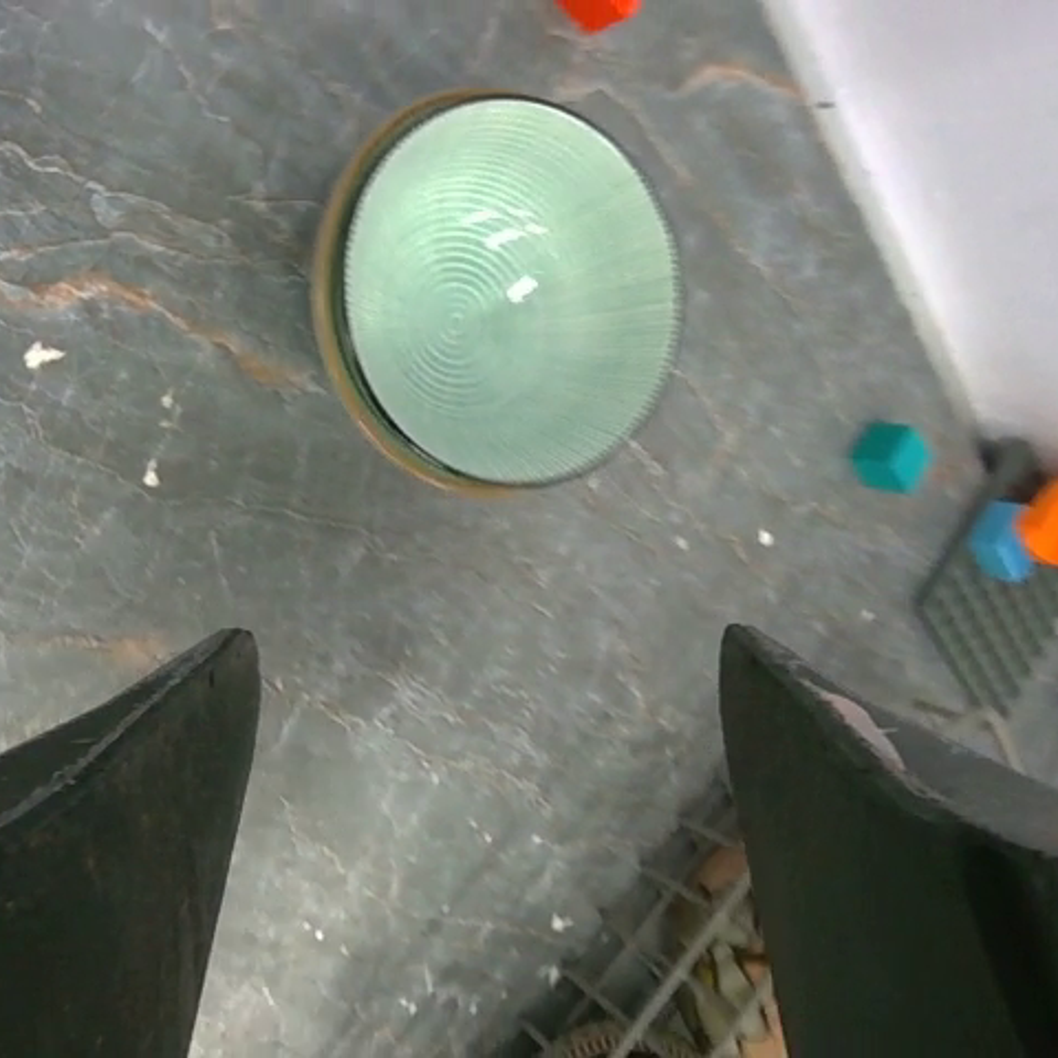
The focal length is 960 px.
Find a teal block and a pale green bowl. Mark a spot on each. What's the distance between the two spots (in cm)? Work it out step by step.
Teal block: pixel (893, 450), depth ≈ 47.0 cm
Pale green bowl: pixel (499, 292), depth ≈ 29.5 cm
Offset in the image plane ≈ 19.8 cm
Depth offset = 47.0 - 29.5 = 17.5 cm
Distance = √(offset in the image plane² + depth offset²) = √(19.8² + 17.5²) = 26.4 cm
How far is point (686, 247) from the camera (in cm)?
40.8
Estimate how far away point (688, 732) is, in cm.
45.1
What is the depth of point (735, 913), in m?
0.40
